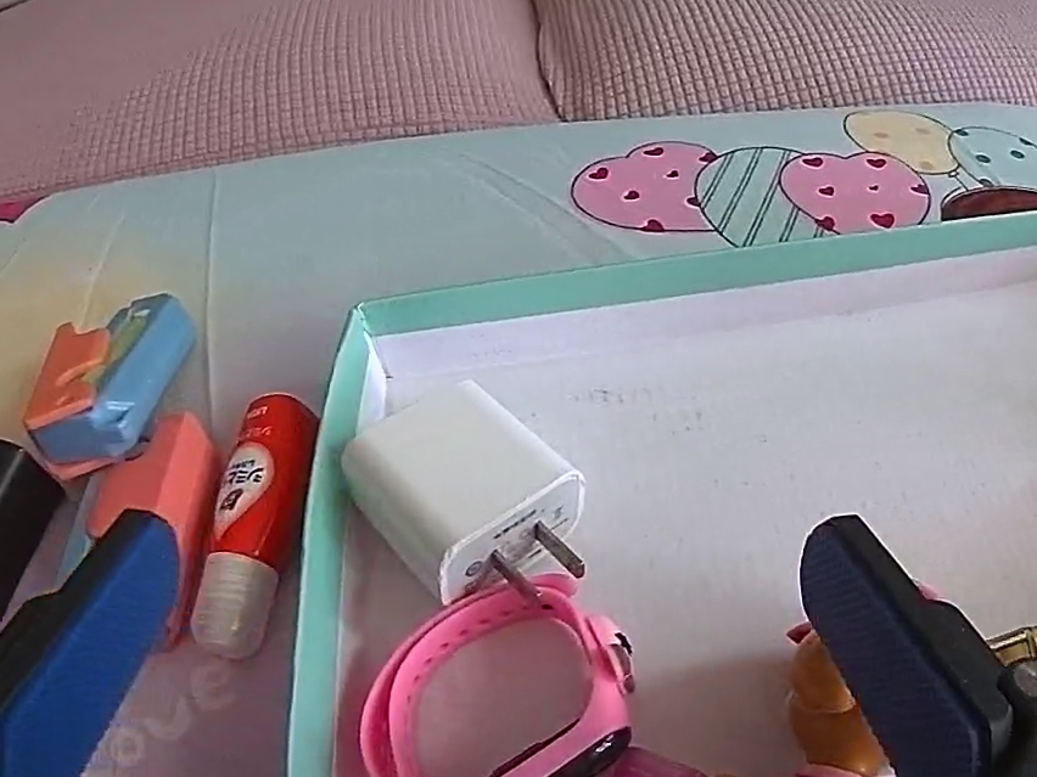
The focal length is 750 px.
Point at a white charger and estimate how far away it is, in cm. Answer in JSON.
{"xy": [459, 486], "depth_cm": 16.3}
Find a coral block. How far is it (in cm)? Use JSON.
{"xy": [167, 486], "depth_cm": 18.8}
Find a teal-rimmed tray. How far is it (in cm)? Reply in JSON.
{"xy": [715, 268], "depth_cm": 20.9}
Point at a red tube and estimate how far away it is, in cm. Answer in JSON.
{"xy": [258, 523], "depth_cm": 17.8}
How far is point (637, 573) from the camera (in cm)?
17.1
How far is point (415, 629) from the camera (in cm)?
16.7
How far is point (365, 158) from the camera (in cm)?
32.8
